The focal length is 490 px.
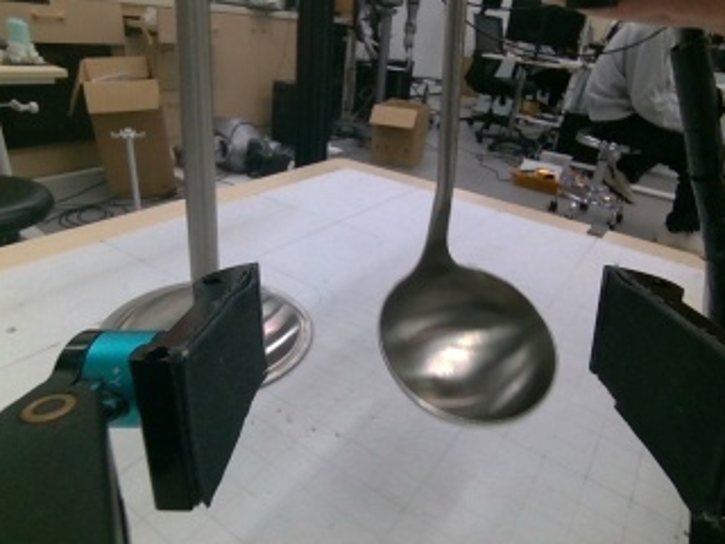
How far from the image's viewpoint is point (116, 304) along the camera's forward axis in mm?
384

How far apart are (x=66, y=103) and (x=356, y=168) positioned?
2.061 m

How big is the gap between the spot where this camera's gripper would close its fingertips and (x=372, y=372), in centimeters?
23.1

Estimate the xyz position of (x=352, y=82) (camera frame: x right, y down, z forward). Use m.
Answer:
(-0.085, -1.642, 4.267)

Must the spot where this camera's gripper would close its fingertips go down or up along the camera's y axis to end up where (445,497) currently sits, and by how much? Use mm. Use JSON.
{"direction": "down", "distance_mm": 108}

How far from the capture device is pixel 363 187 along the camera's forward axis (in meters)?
0.699

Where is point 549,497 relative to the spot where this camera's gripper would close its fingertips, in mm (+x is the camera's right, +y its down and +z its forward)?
(85, 112, 142)

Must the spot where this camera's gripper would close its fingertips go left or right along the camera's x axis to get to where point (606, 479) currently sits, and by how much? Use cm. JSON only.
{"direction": "right", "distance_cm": 12.2}

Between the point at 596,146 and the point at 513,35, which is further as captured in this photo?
the point at 513,35

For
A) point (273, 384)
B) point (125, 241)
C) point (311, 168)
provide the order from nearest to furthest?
1. point (273, 384)
2. point (125, 241)
3. point (311, 168)

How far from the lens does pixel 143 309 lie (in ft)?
1.223

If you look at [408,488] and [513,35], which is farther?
[513,35]

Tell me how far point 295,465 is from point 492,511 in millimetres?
104

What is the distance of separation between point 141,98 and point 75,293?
1959mm

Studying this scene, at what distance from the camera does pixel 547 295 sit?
454 mm

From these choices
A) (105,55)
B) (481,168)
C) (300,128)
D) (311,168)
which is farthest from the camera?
(481,168)

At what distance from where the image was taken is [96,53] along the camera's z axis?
2.536 m

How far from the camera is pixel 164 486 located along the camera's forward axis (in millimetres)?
71

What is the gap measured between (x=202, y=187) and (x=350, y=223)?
10.96 inches

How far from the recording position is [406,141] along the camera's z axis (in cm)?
317.3

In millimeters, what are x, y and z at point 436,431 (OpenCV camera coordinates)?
(44, 95, 291)

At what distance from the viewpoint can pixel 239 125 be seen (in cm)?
265.8

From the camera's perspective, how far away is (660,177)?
3449mm

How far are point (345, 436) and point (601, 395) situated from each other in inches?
7.07

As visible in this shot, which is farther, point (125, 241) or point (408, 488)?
point (125, 241)

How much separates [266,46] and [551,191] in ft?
6.882

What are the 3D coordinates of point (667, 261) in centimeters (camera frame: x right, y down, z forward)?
(35.4, -1.2, 55.5)
